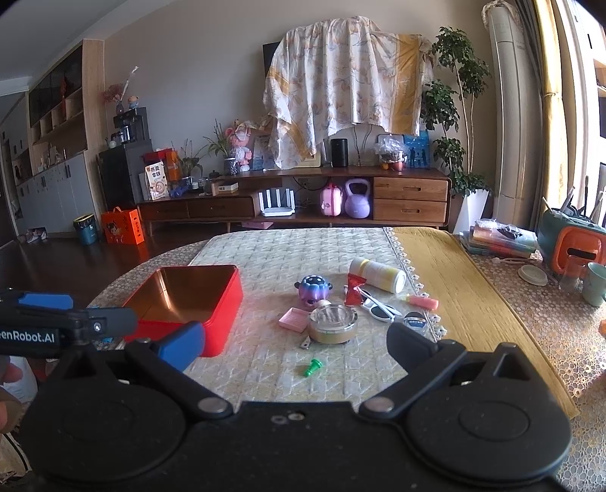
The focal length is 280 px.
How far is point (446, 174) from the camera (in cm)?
170.1
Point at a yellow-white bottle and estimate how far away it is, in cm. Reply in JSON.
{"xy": [376, 275], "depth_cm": 50.3}
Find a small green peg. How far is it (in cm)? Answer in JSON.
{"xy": [313, 367], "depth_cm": 35.1}
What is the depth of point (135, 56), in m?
1.89
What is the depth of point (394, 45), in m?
1.46
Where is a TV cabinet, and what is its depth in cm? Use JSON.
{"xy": [303, 201], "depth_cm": 218.1}
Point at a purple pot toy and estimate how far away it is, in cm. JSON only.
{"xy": [313, 288], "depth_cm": 46.8}
